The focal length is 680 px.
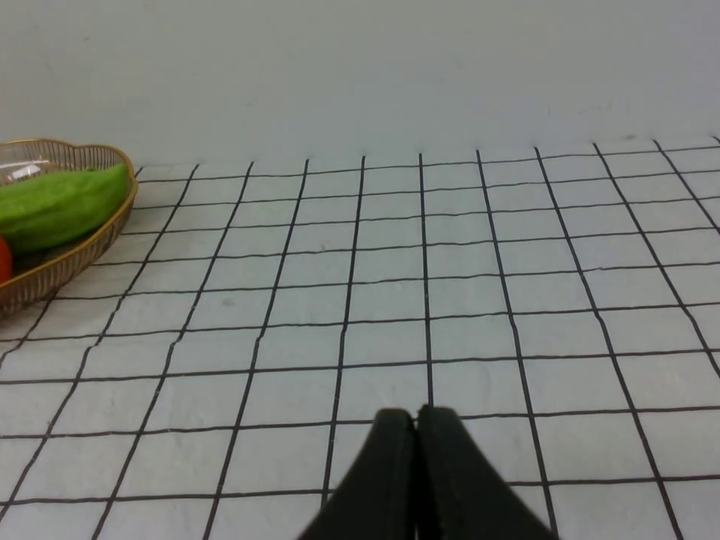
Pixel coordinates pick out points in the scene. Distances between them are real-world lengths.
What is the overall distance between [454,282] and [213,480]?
0.627ft

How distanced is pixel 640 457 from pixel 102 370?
0.932 ft

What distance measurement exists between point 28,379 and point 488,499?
1.201ft

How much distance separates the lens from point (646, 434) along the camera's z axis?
0.31m

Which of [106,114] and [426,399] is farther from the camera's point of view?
[106,114]

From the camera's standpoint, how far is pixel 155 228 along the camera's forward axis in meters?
0.52

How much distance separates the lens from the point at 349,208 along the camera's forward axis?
52.0 centimetres

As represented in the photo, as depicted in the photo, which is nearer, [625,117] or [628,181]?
[628,181]

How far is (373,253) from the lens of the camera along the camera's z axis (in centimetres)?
46.3

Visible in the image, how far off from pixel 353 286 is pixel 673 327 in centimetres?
19.0

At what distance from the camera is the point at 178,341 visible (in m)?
0.40

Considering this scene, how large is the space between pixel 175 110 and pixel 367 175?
6.82 inches

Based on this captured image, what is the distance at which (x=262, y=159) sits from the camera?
1.982 feet

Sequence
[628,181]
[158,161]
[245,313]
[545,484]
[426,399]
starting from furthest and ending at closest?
[158,161] > [628,181] > [245,313] > [426,399] > [545,484]

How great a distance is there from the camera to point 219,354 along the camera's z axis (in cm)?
39.0

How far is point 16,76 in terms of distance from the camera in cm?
58.0

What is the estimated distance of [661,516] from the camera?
0.27m

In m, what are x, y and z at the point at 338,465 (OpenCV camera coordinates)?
(-0.010, 0.090, 0.314)

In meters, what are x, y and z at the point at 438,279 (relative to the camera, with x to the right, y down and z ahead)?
(0.050, 0.006, 0.430)

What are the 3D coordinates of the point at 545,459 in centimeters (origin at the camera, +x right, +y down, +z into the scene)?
(8.4, 8.6, 30.4)

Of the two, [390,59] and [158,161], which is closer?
[390,59]

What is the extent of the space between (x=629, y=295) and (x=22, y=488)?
1.102ft

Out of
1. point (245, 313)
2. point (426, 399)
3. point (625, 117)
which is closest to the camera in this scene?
point (426, 399)
